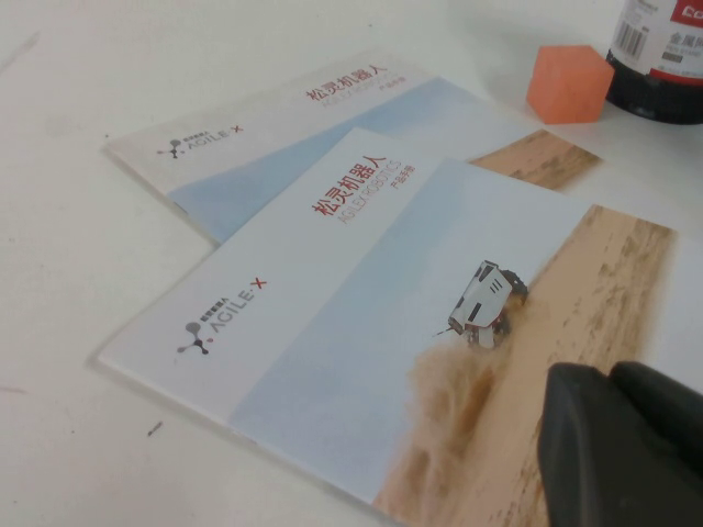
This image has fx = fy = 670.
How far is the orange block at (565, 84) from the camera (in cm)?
40.7
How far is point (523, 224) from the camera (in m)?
0.328
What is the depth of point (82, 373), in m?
0.264
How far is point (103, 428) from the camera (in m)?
0.248
